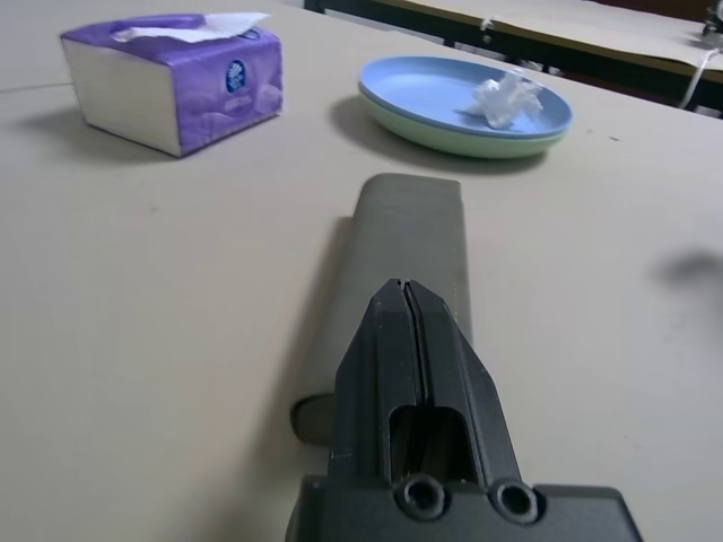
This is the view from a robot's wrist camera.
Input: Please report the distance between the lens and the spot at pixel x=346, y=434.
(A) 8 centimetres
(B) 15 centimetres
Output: A
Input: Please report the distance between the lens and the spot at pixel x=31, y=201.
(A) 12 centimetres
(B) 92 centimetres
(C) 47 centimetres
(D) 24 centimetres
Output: D
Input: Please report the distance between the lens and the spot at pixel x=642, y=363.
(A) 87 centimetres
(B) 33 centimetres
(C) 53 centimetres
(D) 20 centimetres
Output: D
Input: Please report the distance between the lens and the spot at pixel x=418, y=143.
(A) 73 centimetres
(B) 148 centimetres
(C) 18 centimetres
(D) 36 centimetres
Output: D
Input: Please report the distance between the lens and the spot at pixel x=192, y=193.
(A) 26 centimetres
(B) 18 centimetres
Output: A
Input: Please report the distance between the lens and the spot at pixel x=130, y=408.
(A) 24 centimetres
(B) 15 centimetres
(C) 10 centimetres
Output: B
